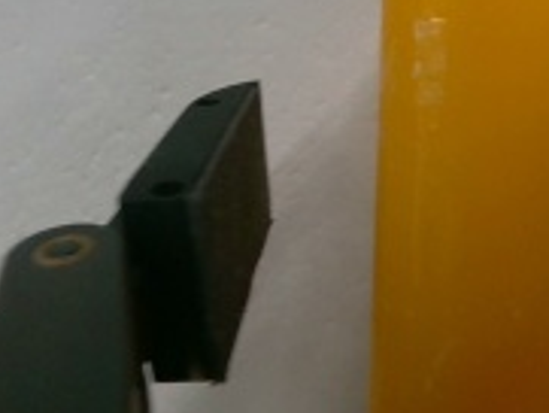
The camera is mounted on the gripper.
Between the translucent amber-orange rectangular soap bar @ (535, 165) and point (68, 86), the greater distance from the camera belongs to point (68, 86).
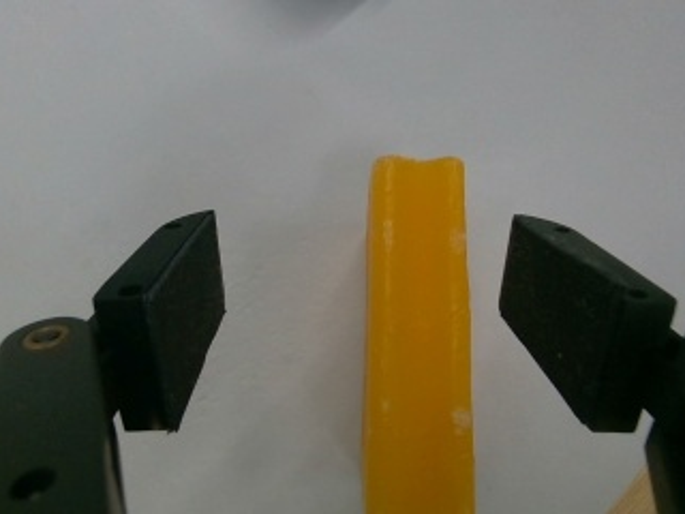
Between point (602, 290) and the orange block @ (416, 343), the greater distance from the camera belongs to the orange block @ (416, 343).
